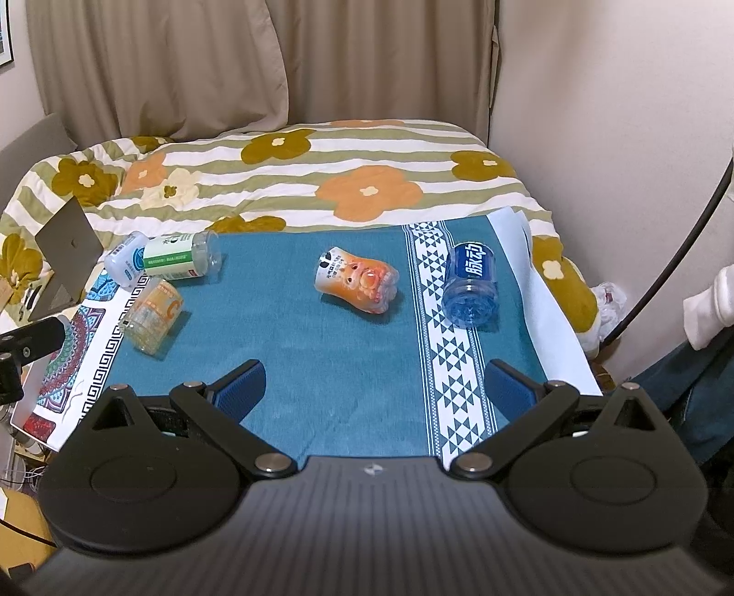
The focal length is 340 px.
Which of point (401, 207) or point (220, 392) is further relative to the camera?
point (401, 207)

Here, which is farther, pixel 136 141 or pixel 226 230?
pixel 136 141

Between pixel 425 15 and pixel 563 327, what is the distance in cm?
138.6

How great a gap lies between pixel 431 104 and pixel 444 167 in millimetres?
572

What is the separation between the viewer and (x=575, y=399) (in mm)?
75

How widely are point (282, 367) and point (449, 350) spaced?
18.4 centimetres

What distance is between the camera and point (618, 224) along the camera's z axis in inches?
27.58

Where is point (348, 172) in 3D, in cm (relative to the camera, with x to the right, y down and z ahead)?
(-7.1, -34.2, 100.0)

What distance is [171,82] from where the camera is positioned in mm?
1164

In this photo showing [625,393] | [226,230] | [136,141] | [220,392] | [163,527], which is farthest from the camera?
[136,141]

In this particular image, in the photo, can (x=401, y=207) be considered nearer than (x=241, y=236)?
No

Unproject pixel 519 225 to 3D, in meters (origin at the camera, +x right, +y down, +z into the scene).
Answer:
(0.220, -0.088, 0.474)

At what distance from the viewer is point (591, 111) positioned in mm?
705

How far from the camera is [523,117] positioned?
1.074 meters

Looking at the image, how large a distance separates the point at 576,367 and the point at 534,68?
1.100 metres

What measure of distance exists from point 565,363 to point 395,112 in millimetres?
1408

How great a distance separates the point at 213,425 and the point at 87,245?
3.444ft

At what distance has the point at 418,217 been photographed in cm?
84.1

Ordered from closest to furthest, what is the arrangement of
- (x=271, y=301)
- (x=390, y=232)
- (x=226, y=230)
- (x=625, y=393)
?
(x=625, y=393) < (x=271, y=301) < (x=390, y=232) < (x=226, y=230)

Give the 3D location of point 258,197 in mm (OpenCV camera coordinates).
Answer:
(-329, -253, 929)

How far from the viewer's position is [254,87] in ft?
3.914

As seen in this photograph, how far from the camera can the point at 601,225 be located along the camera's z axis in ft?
2.530

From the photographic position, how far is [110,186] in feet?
3.427
